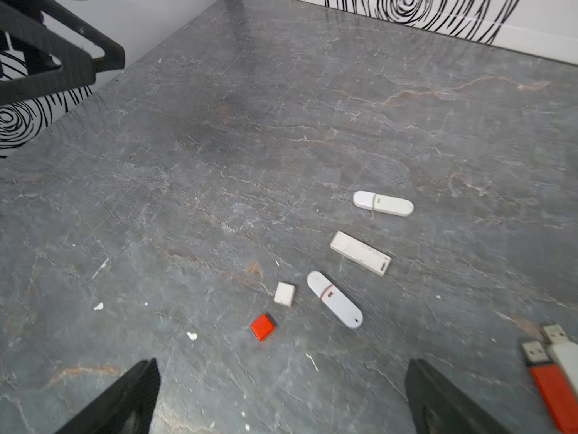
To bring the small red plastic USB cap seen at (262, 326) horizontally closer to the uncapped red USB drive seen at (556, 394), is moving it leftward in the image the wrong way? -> Yes.
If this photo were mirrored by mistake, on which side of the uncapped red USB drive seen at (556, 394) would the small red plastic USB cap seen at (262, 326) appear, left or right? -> Right.
